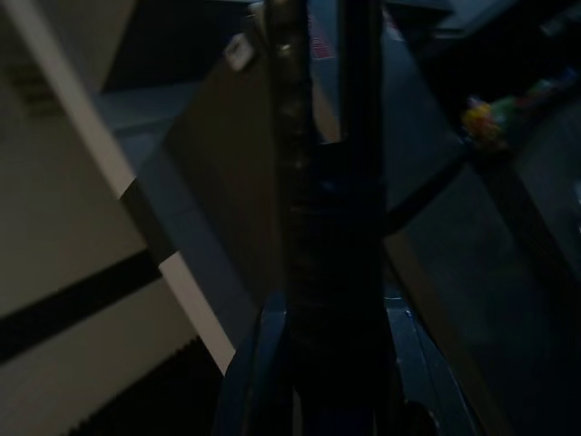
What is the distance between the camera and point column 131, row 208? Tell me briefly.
Estimated at 109.3 cm.
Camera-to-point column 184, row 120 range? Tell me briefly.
Estimated at 94.0 cm.
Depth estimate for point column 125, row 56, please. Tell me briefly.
Close to 103.1 cm.
